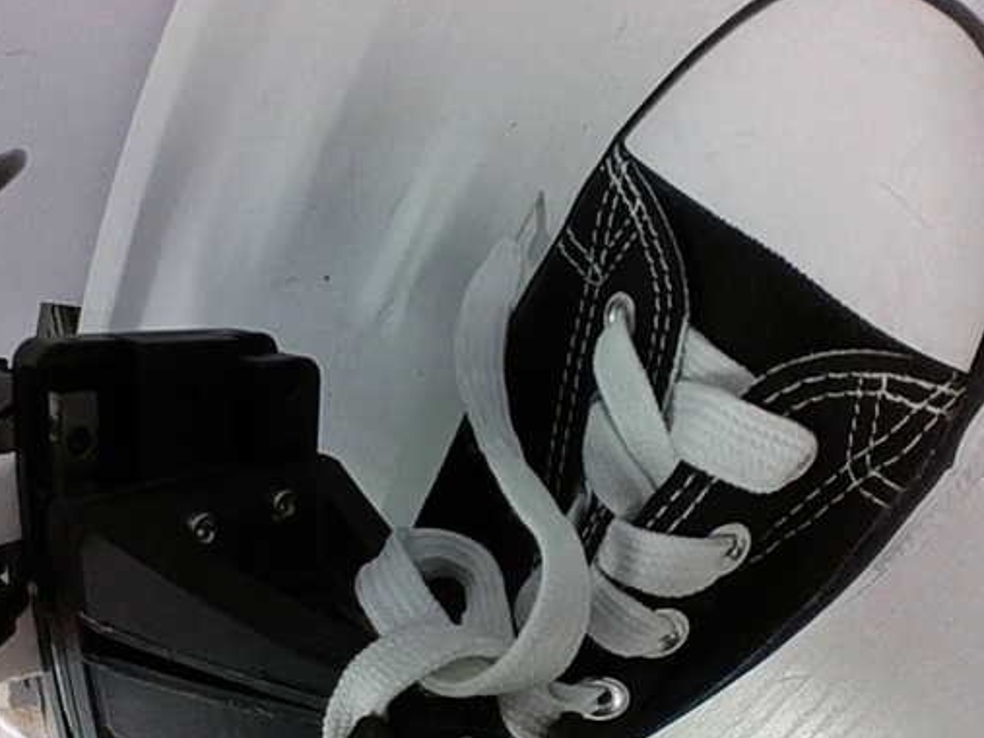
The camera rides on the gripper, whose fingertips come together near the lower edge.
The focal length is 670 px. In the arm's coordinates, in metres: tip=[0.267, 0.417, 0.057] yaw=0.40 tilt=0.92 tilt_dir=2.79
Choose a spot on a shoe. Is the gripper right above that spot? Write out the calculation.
Shoe: at (761, 360)
Where the gripper would land: (668, 654)
Offset right in the image ≈ 0.038 m
Offset up in the image ≈ 0.054 m
Image right, in the arm's axes = (cos(yaw), sin(yaw)) = (cos(0.40), sin(0.40)) = (0.921, 0.389)
Image up, in the arm's axes = (-sin(yaw), cos(yaw)) = (-0.389, 0.921)
Move = offset right * image right + offset up * image up = 0.038 * (0.921, 0.389) + 0.054 * (-0.389, 0.921) = (0.014, 0.065) m
New position = tip + move = (0.267, 0.417) + (0.014, 0.065) = (0.281, 0.482) m
Distance to move = sqrt(0.014^2 + 0.065^2) = 0.066 m
Lined up (within 0.02 m)? 0.066 >= 0.02, so no
